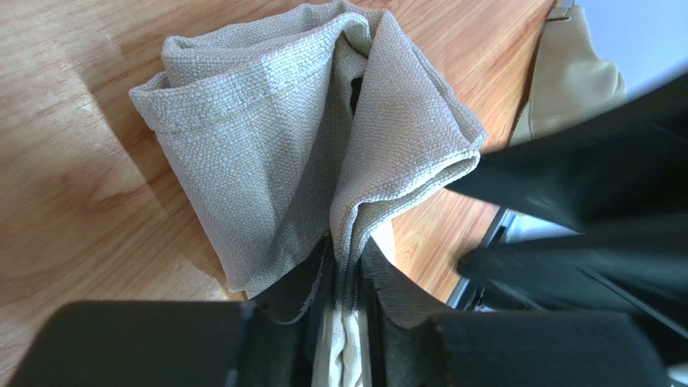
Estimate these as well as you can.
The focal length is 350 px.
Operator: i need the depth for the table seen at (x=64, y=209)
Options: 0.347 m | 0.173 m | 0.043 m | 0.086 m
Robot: 0.086 m
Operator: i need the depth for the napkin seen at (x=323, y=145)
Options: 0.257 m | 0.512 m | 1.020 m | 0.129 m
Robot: 0.129 m
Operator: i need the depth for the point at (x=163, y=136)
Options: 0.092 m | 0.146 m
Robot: 0.092 m
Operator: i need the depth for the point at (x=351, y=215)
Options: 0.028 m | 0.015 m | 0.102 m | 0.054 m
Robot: 0.102 m
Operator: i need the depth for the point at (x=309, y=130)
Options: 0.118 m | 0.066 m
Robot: 0.118 m
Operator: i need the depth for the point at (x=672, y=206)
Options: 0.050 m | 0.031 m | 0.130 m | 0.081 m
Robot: 0.130 m
